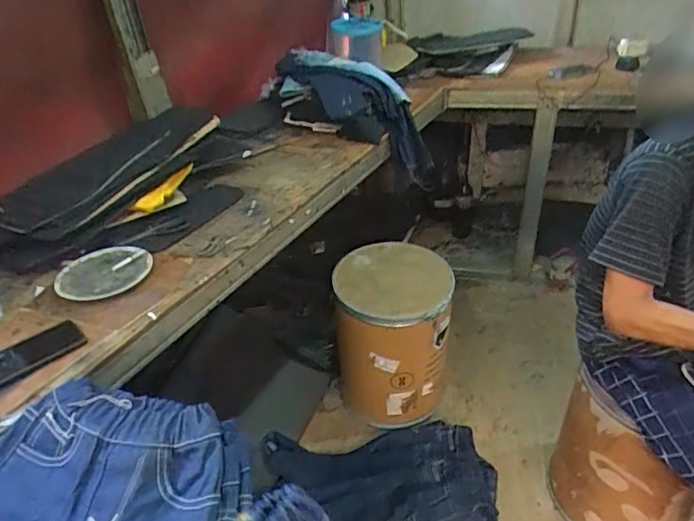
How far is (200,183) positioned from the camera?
1233 mm

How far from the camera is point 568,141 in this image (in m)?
2.368

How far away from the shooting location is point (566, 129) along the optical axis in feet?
7.506

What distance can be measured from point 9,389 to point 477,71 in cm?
185.8

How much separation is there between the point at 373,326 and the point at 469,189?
1198 mm

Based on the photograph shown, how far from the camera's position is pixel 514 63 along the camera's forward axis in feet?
6.947

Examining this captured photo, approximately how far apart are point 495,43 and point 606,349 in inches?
54.81

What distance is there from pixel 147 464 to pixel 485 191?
2.374m

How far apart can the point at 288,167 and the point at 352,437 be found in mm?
894

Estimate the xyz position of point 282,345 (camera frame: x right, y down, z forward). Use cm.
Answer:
(-21.8, 28.9, 177.3)

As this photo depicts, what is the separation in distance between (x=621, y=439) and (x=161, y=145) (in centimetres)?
124.4

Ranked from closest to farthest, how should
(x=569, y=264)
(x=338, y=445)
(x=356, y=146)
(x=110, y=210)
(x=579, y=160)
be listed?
(x=110, y=210) → (x=356, y=146) → (x=338, y=445) → (x=569, y=264) → (x=579, y=160)

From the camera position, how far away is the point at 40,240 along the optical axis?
41.62 inches

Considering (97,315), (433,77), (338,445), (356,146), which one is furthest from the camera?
(433,77)

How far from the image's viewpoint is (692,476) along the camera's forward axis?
1.018m

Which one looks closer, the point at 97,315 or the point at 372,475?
the point at 97,315

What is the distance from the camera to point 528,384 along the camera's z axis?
72.87 inches

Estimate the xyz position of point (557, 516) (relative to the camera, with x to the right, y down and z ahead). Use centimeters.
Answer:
(56.6, 69.0, 140.8)

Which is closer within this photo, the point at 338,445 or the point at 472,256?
the point at 338,445

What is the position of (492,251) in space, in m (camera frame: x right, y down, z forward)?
(0.662, -0.041, 2.371)

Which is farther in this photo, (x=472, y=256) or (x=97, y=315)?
(x=472, y=256)

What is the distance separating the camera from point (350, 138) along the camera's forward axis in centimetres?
150.2

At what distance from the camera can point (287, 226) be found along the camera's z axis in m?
1.192
